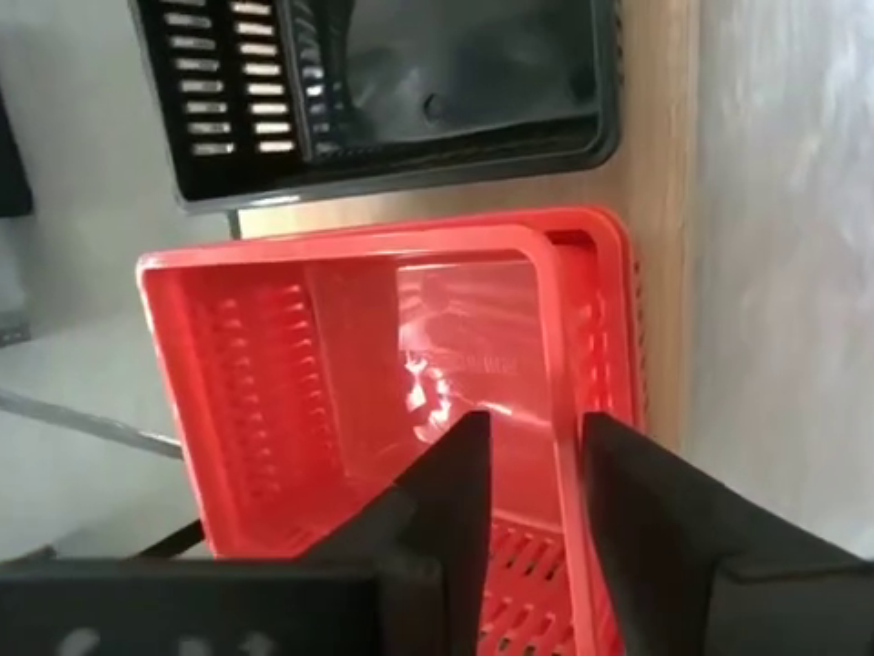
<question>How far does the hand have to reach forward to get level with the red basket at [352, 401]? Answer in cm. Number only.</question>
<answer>14</answer>
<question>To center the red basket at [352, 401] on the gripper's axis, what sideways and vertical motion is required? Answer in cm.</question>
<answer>left 7, down 6</answer>
